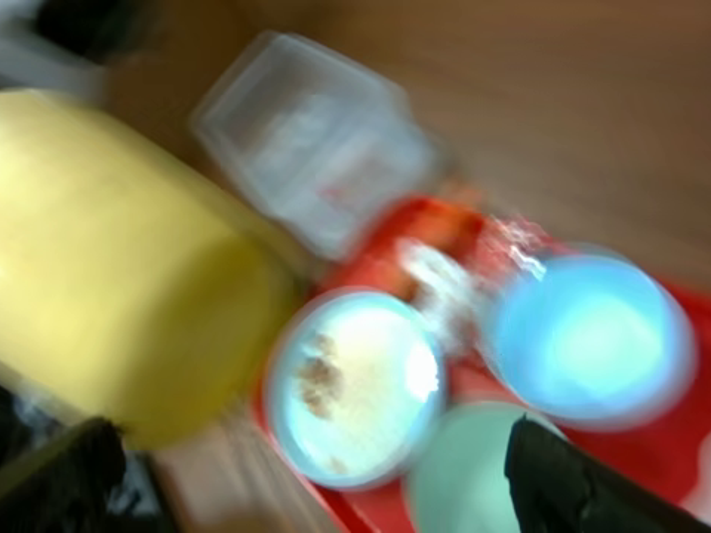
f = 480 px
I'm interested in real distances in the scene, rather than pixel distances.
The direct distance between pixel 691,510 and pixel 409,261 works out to 0.262 m.
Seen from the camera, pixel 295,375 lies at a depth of 0.505 m.
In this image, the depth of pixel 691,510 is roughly 0.310 m.
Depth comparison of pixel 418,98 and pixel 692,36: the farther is pixel 418,98.
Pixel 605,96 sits 0.481 m from the camera.
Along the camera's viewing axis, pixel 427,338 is 0.436 m out.
